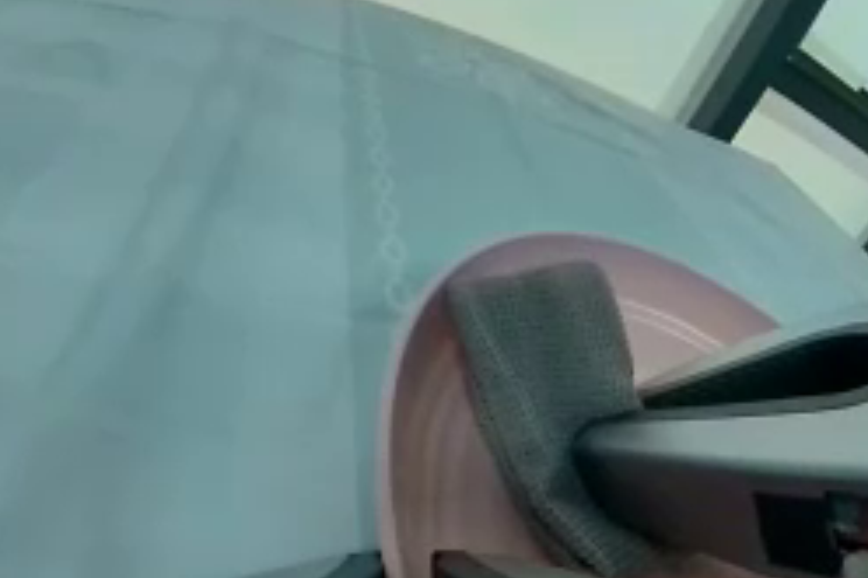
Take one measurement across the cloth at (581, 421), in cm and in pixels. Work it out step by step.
Physical span: about 4.7 cm
Opposite edges: (488, 444), (641, 407)
Span in the image = sqrt((641 - 488)^2 + (444 - 407)^2) = 157 px
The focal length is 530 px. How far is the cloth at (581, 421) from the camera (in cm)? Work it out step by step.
Depth = focal length * physical span / span in the image = 530 * 4.7 / 157 = 15.9 cm
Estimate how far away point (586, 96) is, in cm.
57.4
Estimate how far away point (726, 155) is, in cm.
64.3
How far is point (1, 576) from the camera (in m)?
0.09
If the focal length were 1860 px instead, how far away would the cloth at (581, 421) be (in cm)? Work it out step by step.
Depth = focal length * physical span / span in the image = 1860 * 4.7 / 157 = 55.7 cm
